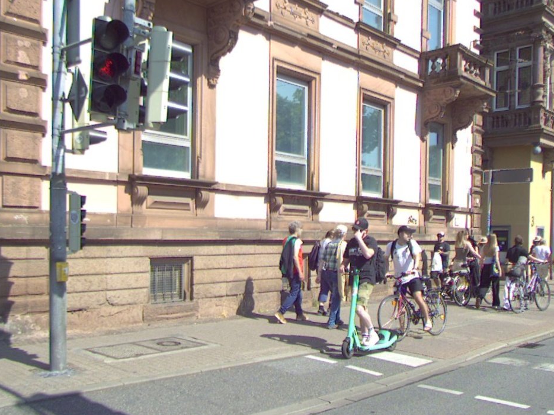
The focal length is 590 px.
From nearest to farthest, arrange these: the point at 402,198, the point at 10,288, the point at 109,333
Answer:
the point at 10,288
the point at 109,333
the point at 402,198

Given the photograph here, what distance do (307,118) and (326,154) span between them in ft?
2.92

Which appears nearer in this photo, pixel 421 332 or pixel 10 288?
pixel 10 288

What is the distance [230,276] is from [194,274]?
2.71 feet

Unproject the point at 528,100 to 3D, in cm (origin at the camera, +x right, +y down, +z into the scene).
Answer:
(983, -401, 2389)

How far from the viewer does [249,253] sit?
11.1 metres

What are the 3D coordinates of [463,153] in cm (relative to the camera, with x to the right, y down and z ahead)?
(559, -156, 1820)

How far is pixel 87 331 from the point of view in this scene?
8.40 m

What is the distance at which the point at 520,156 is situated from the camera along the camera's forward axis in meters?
22.6

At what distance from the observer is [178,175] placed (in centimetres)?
1013

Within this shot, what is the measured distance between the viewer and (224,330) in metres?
9.06

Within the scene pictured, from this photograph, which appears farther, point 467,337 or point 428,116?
point 428,116

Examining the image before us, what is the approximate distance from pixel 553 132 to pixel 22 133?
1974 centimetres

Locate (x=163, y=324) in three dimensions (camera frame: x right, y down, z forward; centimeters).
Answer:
(-182, 181, 927)

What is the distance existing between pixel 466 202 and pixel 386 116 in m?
4.88

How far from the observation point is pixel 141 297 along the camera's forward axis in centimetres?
925

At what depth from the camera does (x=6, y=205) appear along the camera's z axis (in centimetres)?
771

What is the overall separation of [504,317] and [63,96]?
9268mm

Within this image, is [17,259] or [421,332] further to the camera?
[421,332]

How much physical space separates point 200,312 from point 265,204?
8.48 feet

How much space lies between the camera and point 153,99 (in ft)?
17.6

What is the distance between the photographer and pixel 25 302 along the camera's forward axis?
775cm

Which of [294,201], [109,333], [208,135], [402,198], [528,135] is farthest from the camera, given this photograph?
[528,135]
